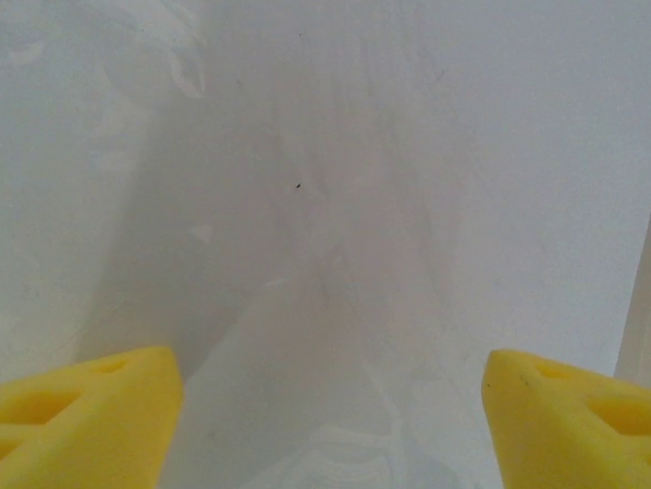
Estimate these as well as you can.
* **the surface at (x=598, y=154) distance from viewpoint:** 15.3 cm
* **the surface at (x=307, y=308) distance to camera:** 10.5 cm
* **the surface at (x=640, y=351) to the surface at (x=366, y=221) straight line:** 13.3 cm
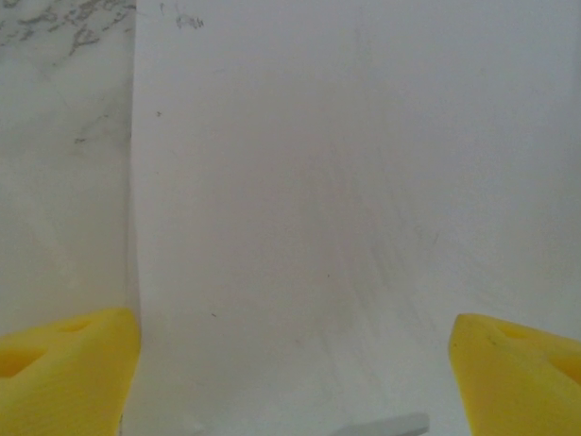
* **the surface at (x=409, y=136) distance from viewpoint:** 12.5 cm
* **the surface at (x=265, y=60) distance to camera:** 10.6 cm
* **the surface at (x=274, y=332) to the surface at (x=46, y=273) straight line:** 6.1 cm
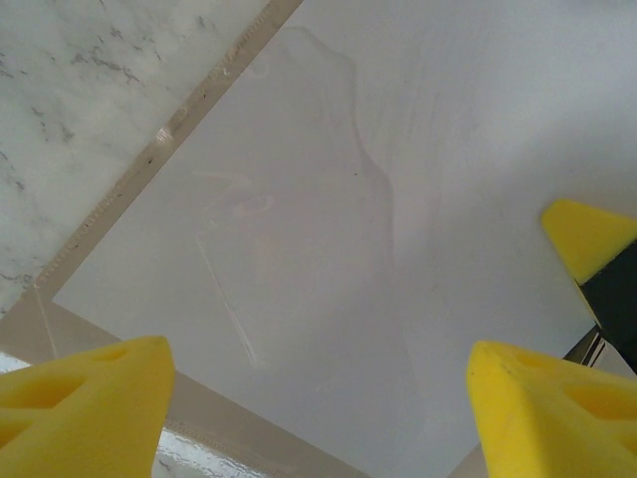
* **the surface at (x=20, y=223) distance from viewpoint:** 13.3 cm
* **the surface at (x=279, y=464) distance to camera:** 18.3 cm
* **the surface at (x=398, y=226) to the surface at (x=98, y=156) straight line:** 13.1 cm
